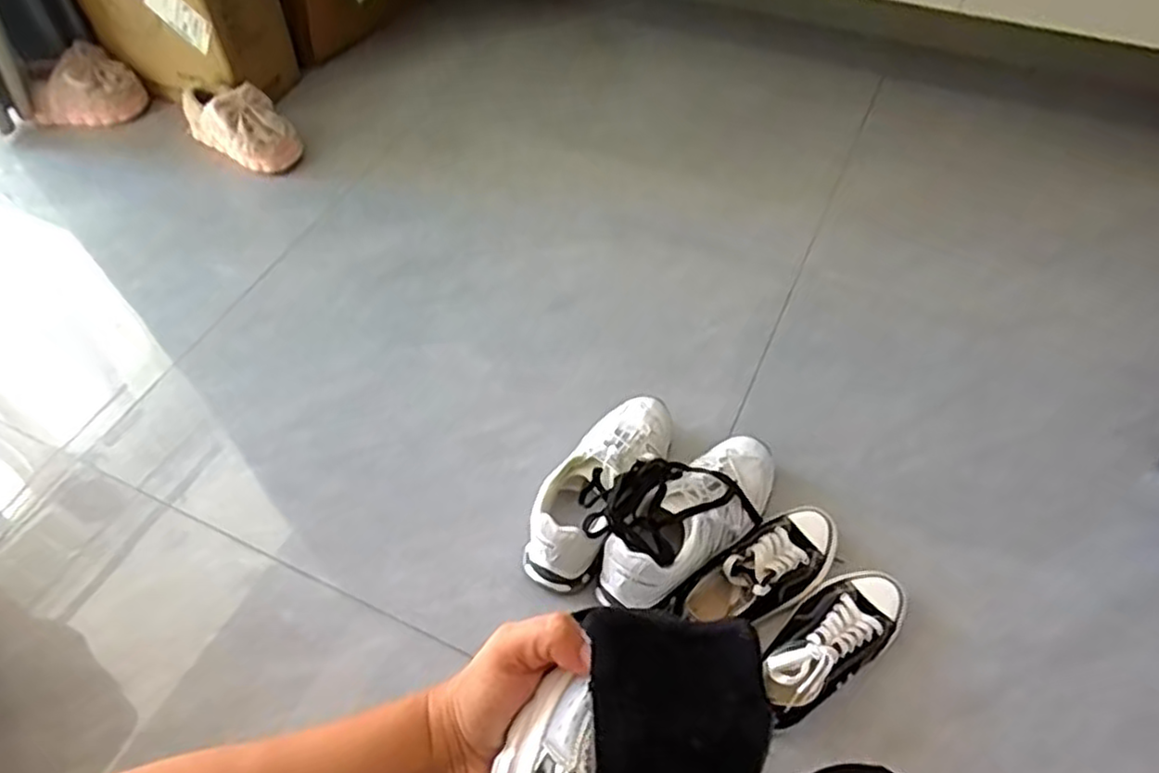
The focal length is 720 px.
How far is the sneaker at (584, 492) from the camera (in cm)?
86.8
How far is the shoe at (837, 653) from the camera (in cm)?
78.9
